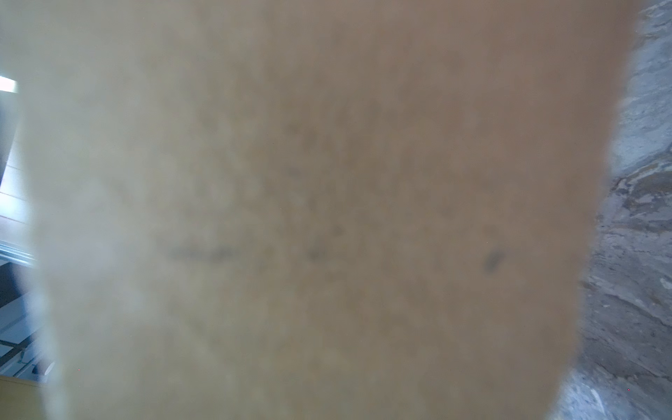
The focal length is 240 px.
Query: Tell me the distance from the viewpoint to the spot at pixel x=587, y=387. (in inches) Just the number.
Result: 6.7
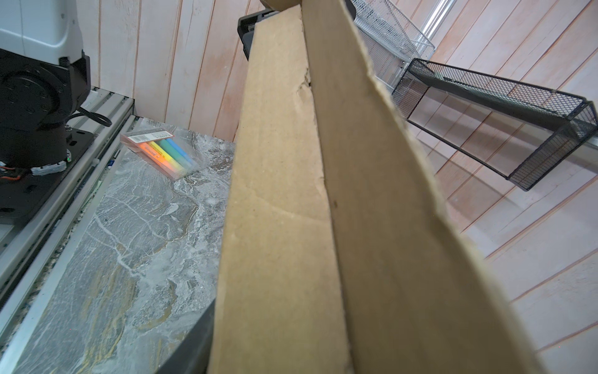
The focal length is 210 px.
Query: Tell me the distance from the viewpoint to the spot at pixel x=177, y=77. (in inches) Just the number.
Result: 21.8
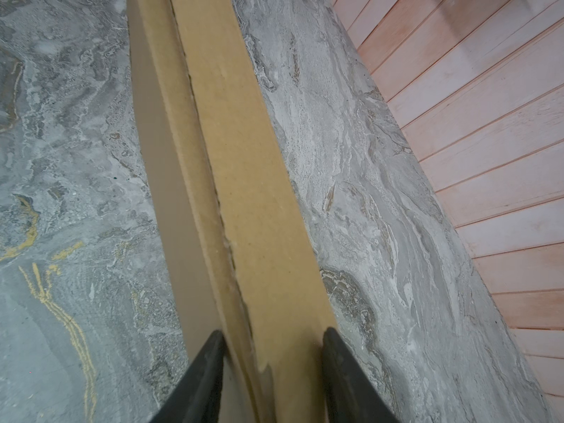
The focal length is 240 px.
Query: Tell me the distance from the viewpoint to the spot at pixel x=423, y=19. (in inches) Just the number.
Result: 17.6
